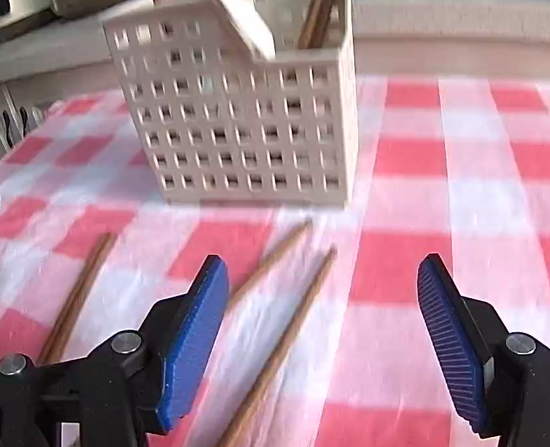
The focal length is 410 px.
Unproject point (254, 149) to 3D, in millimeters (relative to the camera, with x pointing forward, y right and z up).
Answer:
(253, -13, 46)

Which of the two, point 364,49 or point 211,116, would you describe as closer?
point 211,116

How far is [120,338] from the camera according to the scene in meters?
0.082

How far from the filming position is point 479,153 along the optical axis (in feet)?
0.959

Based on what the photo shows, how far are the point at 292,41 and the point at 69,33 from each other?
20.35 inches

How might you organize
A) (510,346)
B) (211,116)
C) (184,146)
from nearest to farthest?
(510,346) < (211,116) < (184,146)

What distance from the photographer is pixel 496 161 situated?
0.280 meters

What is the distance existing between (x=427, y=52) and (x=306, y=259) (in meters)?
0.293

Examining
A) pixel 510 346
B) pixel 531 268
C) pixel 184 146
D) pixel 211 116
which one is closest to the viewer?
pixel 510 346

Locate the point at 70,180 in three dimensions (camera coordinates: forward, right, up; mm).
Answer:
(369, -205, 36)

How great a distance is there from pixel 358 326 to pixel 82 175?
1.004ft

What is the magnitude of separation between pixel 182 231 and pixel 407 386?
7.13 inches

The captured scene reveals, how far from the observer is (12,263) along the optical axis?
0.285 m

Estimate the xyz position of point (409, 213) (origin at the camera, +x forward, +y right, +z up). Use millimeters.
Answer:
(256, 87, 5)

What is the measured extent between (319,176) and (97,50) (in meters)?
0.427

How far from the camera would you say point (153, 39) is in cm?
21.6

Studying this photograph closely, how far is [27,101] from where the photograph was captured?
643 millimetres

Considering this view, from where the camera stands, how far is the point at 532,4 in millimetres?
311

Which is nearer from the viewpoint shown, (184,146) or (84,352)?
(84,352)

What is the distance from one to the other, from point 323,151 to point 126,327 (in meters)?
0.159

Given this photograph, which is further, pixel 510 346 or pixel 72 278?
pixel 72 278

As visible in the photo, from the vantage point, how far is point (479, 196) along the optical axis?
254 mm

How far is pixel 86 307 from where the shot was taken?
24.0cm
